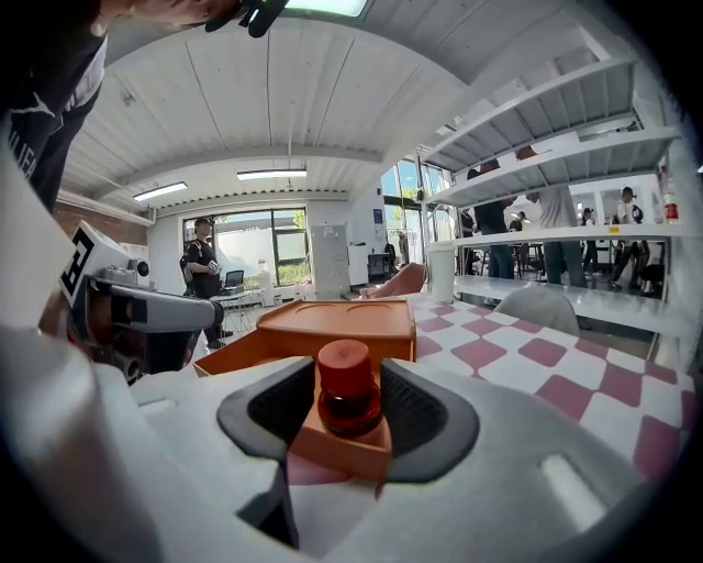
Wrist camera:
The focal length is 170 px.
Q: Need depth of the surface at (319,276) from the camera.
A: roughly 397cm
Q: Need depth of the surface at (421,142) from the camera.
A: roughly 191cm
Q: Need depth of the surface at (395,175) from the camera.
A: roughly 529cm
Q: Need depth of the surface at (461,188) from the camera.
A: roughly 105cm
Q: Need depth of the surface at (258,250) from the camera.
A: roughly 410cm
